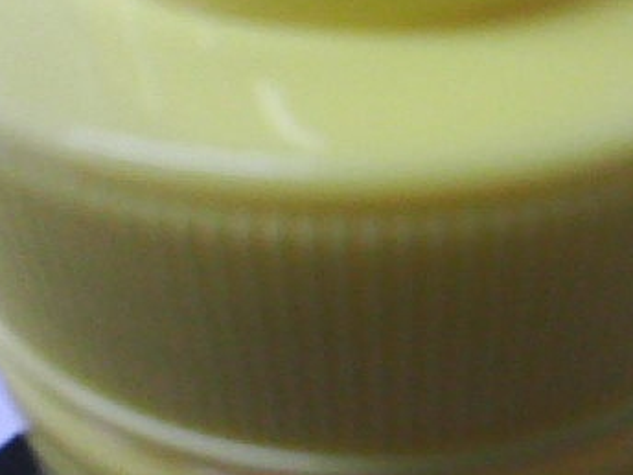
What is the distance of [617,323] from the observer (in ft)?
0.197

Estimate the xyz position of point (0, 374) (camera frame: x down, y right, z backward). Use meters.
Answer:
(0.035, -0.081, -0.248)

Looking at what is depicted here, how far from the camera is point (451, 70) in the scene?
0.181 ft

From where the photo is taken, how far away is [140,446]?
0.050 meters

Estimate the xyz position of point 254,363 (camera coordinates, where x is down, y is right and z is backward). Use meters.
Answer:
(0.006, -0.003, -0.047)

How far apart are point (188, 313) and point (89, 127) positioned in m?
0.012

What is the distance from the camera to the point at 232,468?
49 mm

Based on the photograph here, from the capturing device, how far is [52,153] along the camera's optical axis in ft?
0.162

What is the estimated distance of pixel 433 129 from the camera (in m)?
0.050

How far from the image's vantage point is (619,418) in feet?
0.186

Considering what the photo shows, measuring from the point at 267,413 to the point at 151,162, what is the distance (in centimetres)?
1.4

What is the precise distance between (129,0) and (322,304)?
0.086 ft

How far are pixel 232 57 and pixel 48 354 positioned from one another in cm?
2.0

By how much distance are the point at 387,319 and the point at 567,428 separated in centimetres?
1.5

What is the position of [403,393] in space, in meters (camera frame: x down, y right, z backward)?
(0.008, 0.005, -0.047)

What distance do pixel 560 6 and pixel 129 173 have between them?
3.8 cm

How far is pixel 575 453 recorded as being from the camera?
0.179 feet

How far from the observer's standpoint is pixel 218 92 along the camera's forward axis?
51 mm
